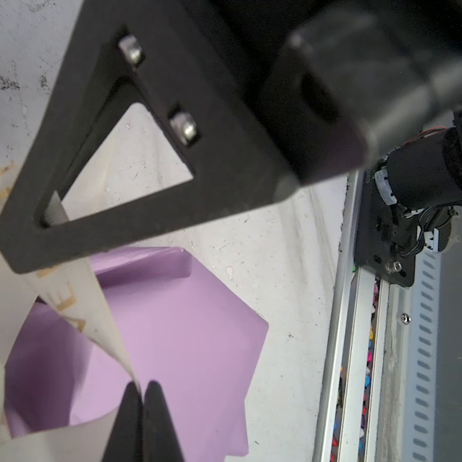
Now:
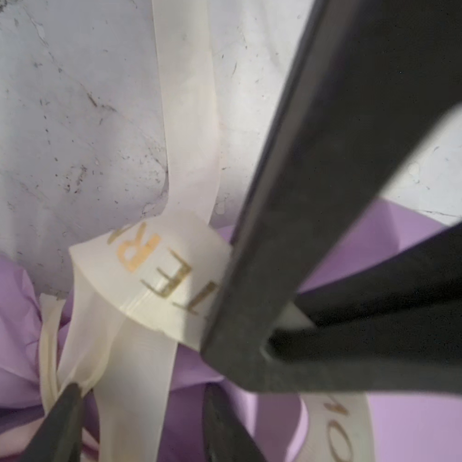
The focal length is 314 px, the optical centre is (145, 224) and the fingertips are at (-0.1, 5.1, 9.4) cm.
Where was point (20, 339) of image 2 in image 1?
out of view
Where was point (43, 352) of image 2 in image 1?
out of view
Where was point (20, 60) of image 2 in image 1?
[4, 119]
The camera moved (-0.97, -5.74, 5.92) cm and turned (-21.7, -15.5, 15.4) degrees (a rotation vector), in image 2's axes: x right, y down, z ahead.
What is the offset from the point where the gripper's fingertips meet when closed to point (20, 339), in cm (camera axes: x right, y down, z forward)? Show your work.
Same point in image 1: out of view, so can't triangulate
Estimated depth: about 10.7 cm
Right of the camera: about -4.3 cm
Down from the camera: about 3.7 cm
From the fingertips = (right, down, depth) - fingertips = (-4.3, 3.7, 10.7) - (-0.1, 5.1, 9.4) = (-4.2, -1.4, 1.3) cm
Between the fingers? no
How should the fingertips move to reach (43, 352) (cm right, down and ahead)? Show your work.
Same point in image 1: out of view, so can't triangulate
Estimated depth: about 10.9 cm
Right of the camera: about -3.6 cm
Down from the camera: about 4.1 cm
From the fingertips = (right, down, depth) - fingertips = (-3.6, 4.1, 10.9) - (-0.1, 5.1, 9.4) = (-3.5, -1.0, 1.5) cm
Between the fingers? no
